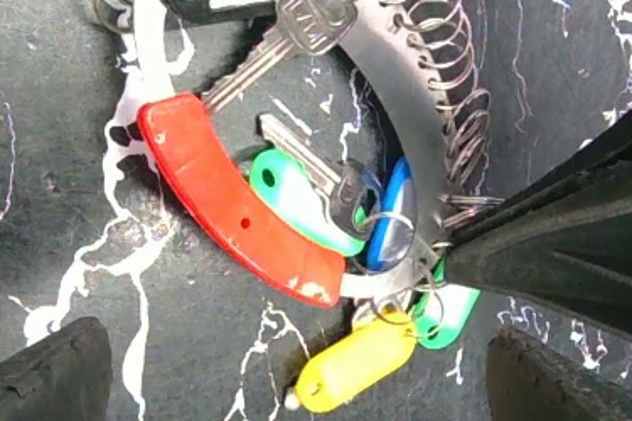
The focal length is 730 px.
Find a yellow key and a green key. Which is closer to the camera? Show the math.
Yellow key: pixel (371, 354), depth: about 25.1 cm
Green key: pixel (282, 187), depth: about 21.9 cm
Comparison: 21.9 < 25.1
Answer: green key
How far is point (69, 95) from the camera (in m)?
0.187
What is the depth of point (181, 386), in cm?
22.7
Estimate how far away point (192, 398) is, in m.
0.230
